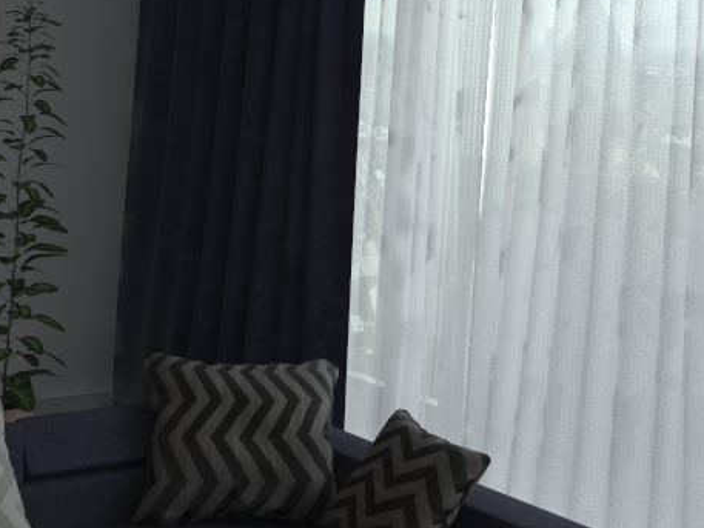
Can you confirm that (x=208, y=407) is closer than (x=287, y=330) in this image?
Yes

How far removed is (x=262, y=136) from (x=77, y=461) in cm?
184

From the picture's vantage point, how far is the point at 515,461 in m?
4.56

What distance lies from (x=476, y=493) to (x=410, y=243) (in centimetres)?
129

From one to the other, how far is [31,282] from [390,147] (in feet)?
6.50

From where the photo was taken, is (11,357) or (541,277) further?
(11,357)

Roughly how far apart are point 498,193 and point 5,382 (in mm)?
2162

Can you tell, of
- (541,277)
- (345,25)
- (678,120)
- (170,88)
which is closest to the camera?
(678,120)

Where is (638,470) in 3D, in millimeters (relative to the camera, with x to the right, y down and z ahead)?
(857, 606, 4203)

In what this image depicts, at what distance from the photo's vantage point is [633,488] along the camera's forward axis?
4.21 metres

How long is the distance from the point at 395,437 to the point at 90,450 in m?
0.87

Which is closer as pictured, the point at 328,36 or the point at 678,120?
the point at 678,120

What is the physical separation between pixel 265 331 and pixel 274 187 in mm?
569

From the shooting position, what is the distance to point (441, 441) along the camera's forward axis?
389 centimetres

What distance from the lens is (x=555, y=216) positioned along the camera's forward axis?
4.42 metres

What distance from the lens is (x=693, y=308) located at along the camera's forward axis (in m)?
3.94

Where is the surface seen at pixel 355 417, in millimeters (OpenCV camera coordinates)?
(15, 556, 5220)

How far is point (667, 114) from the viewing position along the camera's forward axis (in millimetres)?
4057

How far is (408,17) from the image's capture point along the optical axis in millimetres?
4850

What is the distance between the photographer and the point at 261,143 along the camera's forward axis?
5.50m

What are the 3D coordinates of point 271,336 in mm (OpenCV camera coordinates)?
(-312, 274, 5500)

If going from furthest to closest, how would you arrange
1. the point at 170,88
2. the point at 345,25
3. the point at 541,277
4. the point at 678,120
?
the point at 170,88, the point at 345,25, the point at 541,277, the point at 678,120

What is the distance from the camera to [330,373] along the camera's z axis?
4319 millimetres
